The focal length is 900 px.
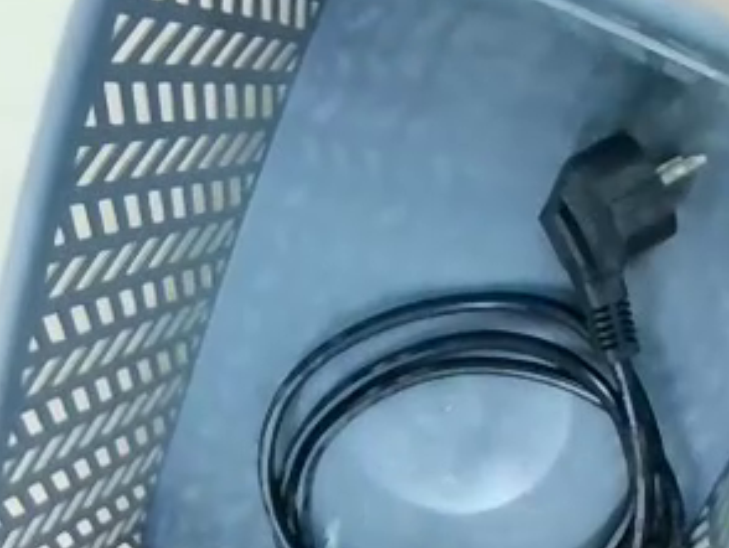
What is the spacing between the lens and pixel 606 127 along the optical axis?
29.1 centimetres

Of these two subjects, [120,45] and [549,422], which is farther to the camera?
[549,422]

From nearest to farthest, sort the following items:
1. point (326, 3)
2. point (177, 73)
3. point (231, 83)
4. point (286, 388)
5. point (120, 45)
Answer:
point (120, 45) → point (177, 73) → point (231, 83) → point (326, 3) → point (286, 388)

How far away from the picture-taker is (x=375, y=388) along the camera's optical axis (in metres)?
0.332

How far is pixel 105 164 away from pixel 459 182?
12.5 cm

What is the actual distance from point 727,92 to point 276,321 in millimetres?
186

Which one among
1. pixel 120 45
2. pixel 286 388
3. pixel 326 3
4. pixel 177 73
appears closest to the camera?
pixel 120 45

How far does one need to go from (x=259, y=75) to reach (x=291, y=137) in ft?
0.117

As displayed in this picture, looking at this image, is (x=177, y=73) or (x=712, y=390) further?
(x=712, y=390)

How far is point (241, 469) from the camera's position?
367 millimetres

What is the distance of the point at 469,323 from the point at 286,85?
10.8cm

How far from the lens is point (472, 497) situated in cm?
33.4

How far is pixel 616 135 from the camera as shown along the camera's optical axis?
282 mm

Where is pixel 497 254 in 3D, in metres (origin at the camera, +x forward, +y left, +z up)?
(0.312, -0.046, 0.007)

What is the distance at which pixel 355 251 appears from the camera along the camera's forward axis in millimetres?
330

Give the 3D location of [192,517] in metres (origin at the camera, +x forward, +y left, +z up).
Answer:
(0.380, 0.076, -0.106)

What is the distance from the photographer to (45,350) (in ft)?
0.850

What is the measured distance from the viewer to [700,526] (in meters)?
0.296

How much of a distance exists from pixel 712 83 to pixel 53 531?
279 millimetres

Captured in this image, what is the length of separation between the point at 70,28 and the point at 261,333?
0.165m

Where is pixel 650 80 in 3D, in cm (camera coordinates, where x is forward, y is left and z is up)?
(28.3, -9.4, 6.5)

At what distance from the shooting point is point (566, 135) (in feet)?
0.972

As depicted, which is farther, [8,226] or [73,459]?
[8,226]
